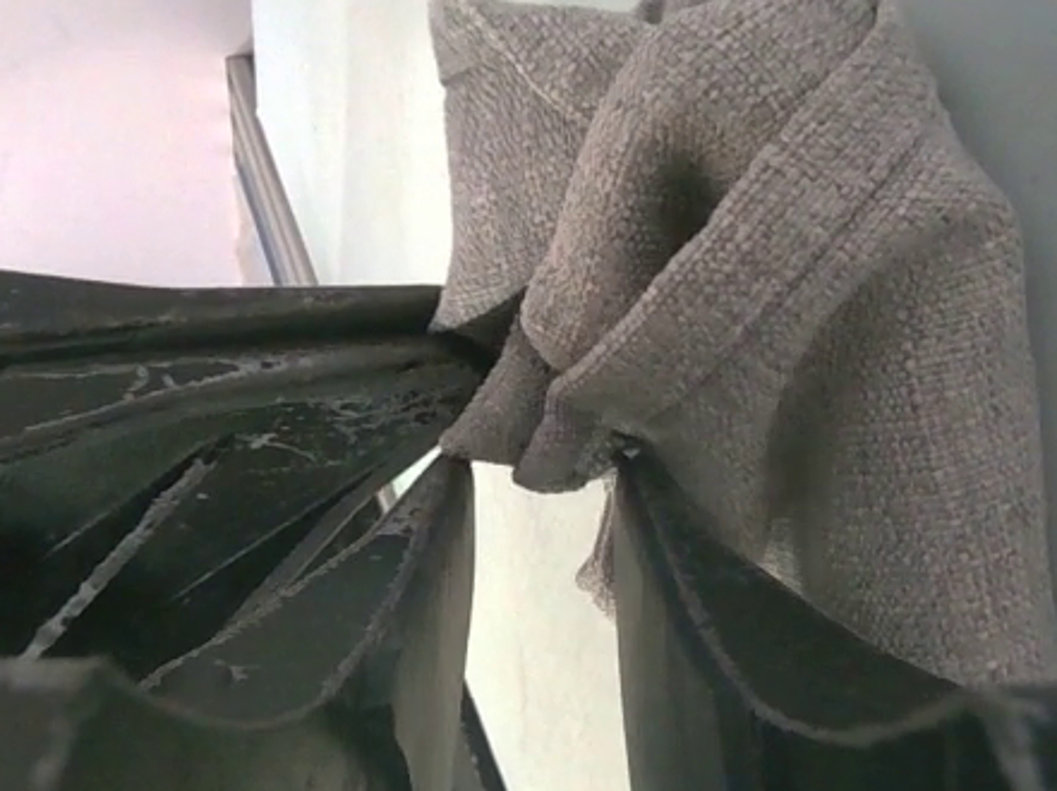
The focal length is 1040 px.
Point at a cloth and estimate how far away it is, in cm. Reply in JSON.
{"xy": [737, 250], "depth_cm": 10.1}
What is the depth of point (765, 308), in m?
0.102
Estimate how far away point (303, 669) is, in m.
0.073
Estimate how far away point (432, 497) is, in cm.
11.8
